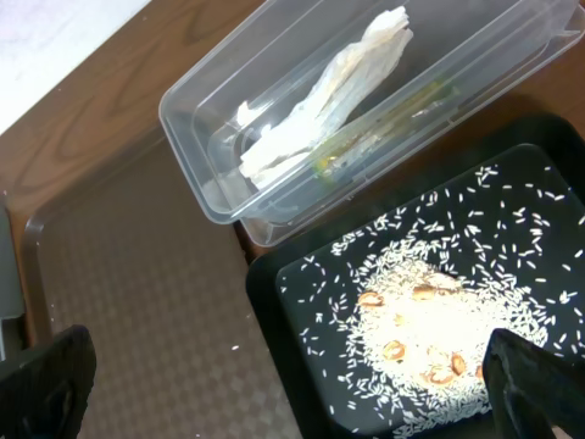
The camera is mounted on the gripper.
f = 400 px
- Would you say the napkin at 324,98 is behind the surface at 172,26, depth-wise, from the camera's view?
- No
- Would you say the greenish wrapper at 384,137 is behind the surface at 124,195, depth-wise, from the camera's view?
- No
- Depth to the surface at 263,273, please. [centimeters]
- Approximately 35.8 cm
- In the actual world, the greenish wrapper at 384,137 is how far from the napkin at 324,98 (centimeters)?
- Approximately 6.9 cm
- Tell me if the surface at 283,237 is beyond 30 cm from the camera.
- Yes
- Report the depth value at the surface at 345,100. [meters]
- Approximately 0.355 m
